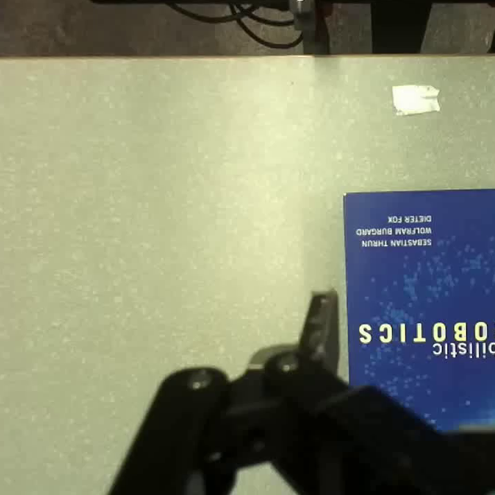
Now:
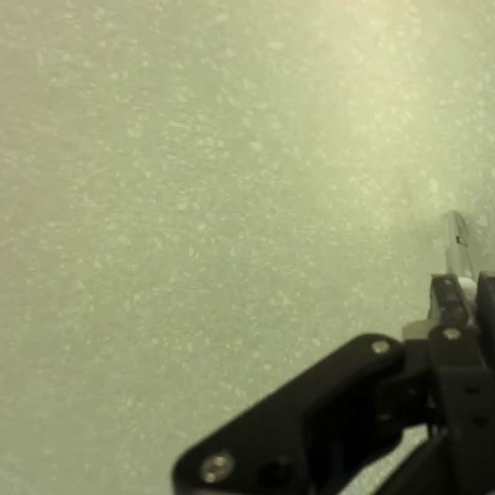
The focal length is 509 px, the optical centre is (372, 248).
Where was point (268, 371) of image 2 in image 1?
[87, 444]
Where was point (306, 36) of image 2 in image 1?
[166, 247]
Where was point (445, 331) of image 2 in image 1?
on the gripper
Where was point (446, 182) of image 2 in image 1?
[229, 349]
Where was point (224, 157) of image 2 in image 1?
[94, 301]
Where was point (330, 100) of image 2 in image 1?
[172, 286]
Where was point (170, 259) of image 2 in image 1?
[36, 356]
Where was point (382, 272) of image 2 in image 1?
hidden
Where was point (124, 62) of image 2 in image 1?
[42, 226]
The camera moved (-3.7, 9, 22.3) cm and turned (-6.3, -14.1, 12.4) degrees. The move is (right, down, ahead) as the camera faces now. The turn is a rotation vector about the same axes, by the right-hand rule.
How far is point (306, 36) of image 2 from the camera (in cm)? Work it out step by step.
In image 1: (166, 247)
Lens distortion: small
Corrected for the turn = (166, 247) rotated by (6.3, 14.1, -12.4) degrees = (298, 221)
Shift in y = 221 − 36 = 185 px
Pixels from centre = 221 − 248 = -27 px
Depth = (focal length × move down − pixels from centre × move ahead) / shift = (509 × 9 − (-27) × 22.3) / 185 = (4581 − (-602.1)) / 185 = 5183.1 / 185 = 28.0 cm
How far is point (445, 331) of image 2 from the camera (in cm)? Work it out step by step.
In image 1: it moves with the camera, so can't triangulate
Estimated depth ≈ 12.8 cm
